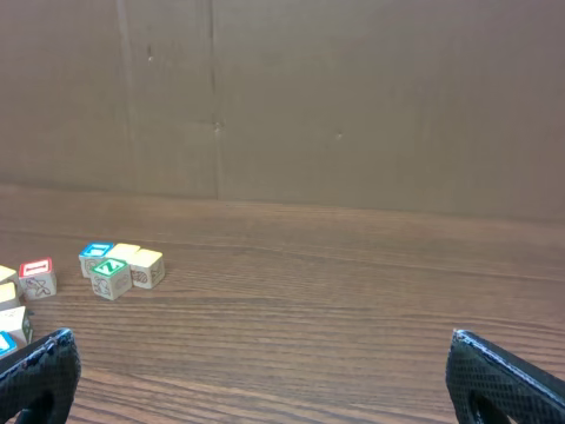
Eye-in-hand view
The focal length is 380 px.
**Depth reading at the surface at (184,121)? Tell me briefly.**
It's about 59.6 centimeters away.

**depth from camera for the surface at (240,201)
Tell me briefly.**
63.7 centimeters from the camera.

**Give me the range from the camera to the surface at (27,243). Tell me briefly.**
49.4 centimeters, roughly.

